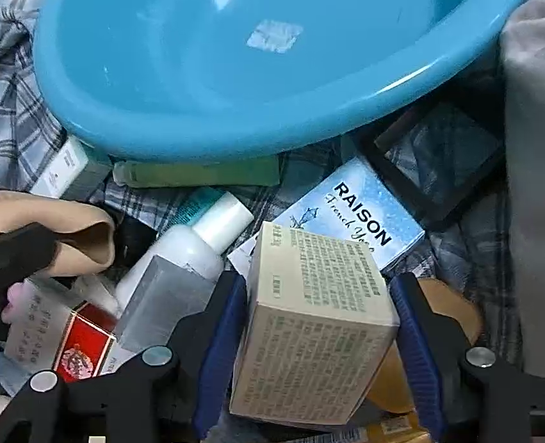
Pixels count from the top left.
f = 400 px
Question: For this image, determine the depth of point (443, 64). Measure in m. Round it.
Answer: 0.13 meters or so.

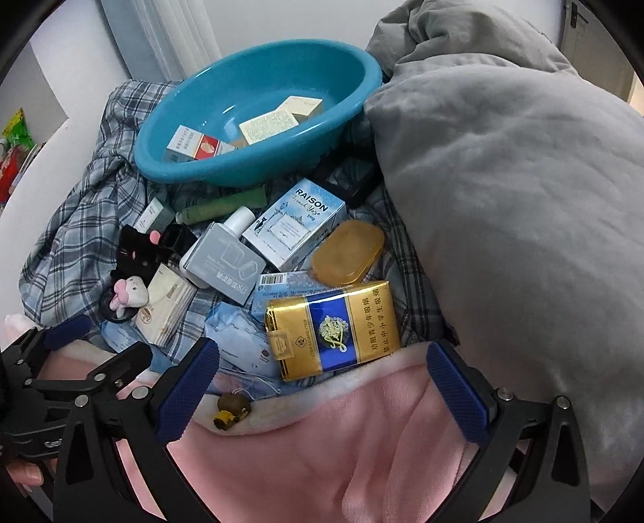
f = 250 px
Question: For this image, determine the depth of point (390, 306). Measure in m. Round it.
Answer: 0.16 meters or so.

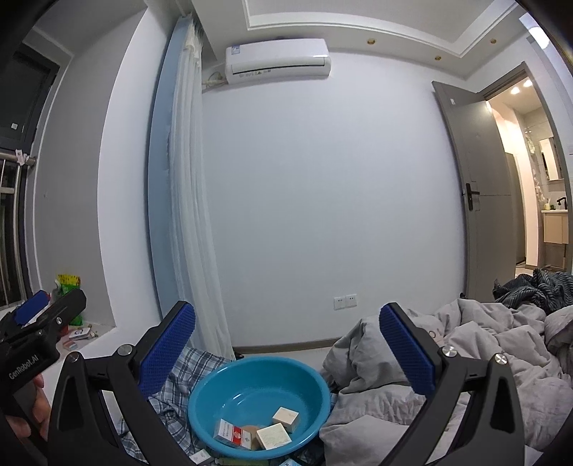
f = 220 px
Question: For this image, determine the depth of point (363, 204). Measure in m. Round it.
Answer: 1.45 meters or so.

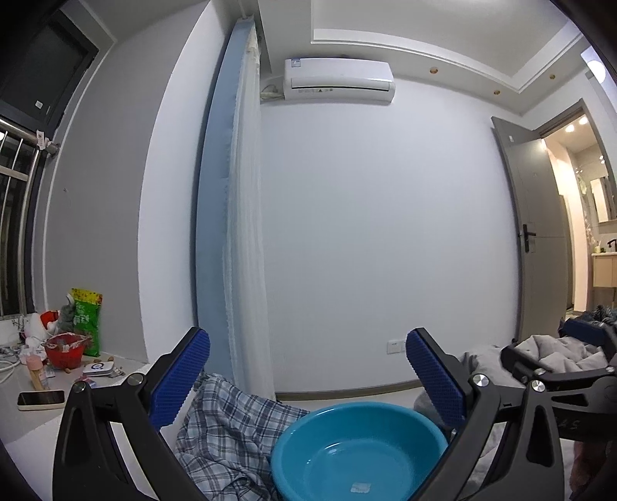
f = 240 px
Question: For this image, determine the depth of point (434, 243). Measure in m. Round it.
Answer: 1.41 meters or so.

